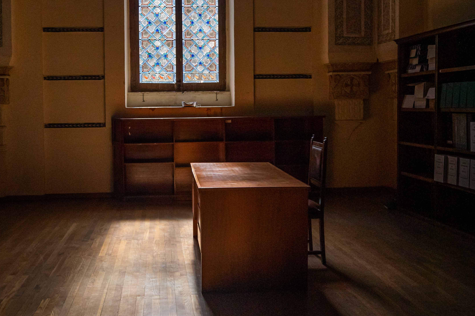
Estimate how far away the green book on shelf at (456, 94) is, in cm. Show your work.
Edge pixels: (457, 82), (454, 107)
True size ~ 21.0 cm
Size in the image = sqrt((457 - 454)**2 + (107 - 82)**2) = 25 px
Focal length ~ 520 px
Depth = focal length * true size / size in the image = 520 * 21.0 / 25 = 436.8 cm
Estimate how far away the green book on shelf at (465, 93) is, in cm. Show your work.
Edge pixels: (465, 81), (463, 107)
True size ~ 21.0 cm
Size in the image = sqrt((465 - 463)**2 + (107 - 81)**2) = 26 px
Depth = focal length * true size / size in the image = 520 * 21.0 / 26 = 420.0 cm
